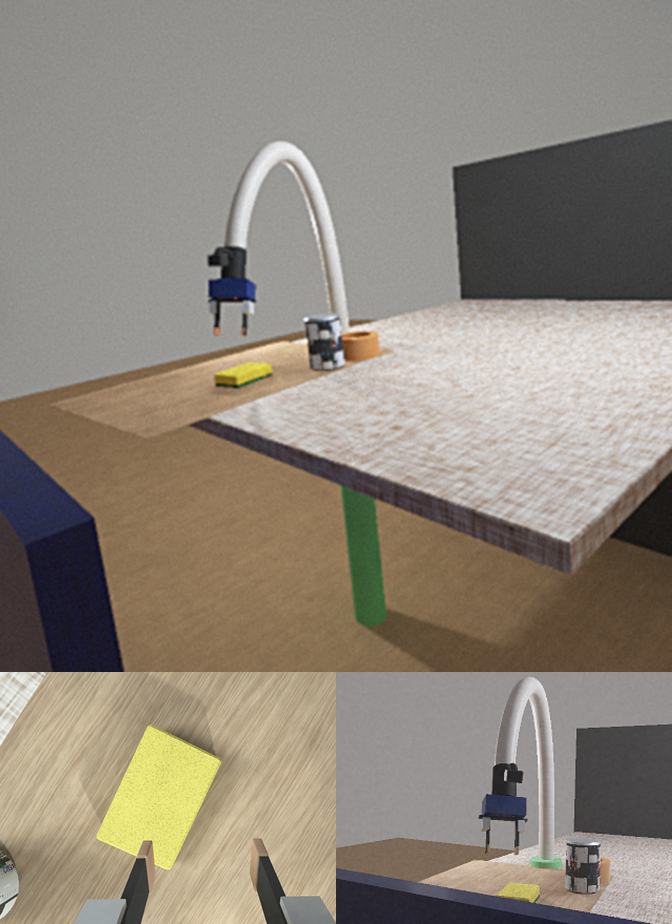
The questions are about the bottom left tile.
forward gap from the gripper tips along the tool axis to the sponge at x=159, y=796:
7 centimetres.
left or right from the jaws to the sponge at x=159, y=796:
Left.
